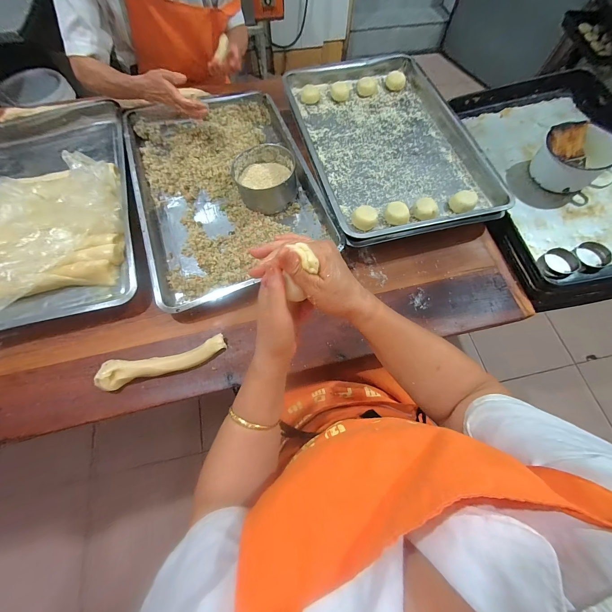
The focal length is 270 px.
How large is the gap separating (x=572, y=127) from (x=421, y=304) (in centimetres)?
56.0

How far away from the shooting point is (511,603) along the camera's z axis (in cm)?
12.7

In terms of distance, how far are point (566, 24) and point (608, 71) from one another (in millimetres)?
469

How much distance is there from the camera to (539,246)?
2.055 feet

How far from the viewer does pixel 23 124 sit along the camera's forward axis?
0.754m

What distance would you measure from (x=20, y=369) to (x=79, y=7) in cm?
81.3

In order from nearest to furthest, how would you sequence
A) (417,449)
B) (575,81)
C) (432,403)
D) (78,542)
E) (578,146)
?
1. (417,449)
2. (432,403)
3. (578,146)
4. (575,81)
5. (78,542)

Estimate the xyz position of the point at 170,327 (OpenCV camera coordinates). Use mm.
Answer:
(-278, 44, 555)

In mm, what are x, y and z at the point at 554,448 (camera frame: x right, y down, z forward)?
(190, 109, 207)

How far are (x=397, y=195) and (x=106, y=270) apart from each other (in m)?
0.662

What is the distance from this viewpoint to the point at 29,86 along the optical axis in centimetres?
127.1

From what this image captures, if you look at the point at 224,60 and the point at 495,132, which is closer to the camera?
the point at 224,60

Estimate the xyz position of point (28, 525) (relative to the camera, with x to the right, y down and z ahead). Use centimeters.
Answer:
(-112.9, 89.3, 110.4)

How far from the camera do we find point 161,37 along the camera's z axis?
75.8 cm

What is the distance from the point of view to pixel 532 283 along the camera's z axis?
0.574m

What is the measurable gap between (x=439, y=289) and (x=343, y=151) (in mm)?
421

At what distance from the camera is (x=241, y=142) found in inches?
27.91

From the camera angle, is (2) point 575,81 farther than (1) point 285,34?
No

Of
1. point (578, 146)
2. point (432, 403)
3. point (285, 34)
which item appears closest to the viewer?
point (432, 403)

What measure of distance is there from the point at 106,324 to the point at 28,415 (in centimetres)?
19.1

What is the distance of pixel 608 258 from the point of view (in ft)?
1.896

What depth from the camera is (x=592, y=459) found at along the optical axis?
7.19 inches

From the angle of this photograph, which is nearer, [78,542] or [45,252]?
[45,252]
